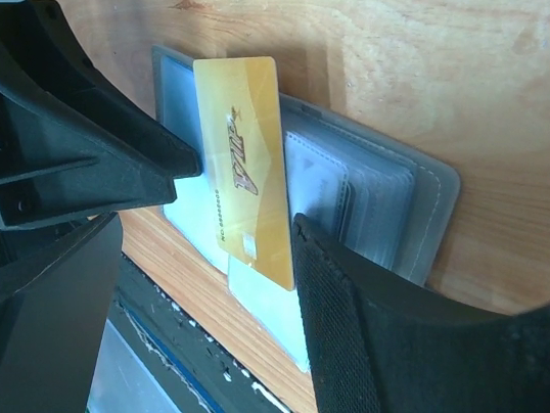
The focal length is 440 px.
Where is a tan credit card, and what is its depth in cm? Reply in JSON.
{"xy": [237, 81], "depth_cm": 15.7}
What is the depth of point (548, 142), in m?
0.098
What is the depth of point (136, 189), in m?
0.187
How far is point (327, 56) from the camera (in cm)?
14.2
